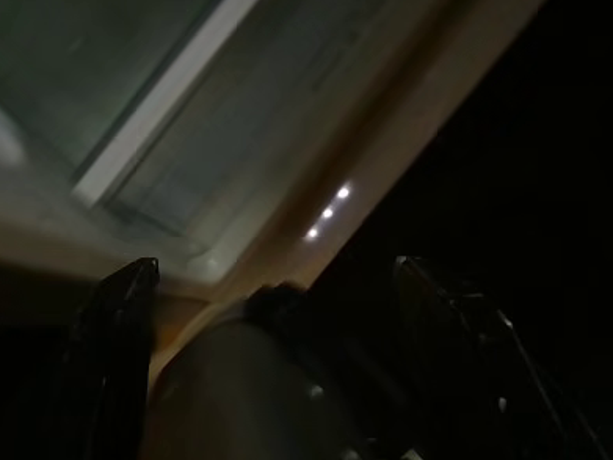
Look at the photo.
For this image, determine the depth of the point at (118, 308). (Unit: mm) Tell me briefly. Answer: Along the camera's viewing axis, the point at (118, 308) is 88 mm out.
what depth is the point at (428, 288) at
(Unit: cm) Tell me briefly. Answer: Relative to the camera, the point at (428, 288) sits at a depth of 10.0 cm.
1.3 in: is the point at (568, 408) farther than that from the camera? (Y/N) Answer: Y.
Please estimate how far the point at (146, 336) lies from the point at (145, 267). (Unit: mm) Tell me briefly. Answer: Measured point to point, the point at (146, 336) and the point at (145, 267) are 11 mm apart.
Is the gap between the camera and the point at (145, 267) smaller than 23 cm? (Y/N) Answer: Y.
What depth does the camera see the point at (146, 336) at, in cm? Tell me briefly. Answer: The point at (146, 336) has a depth from the camera of 9.9 cm.
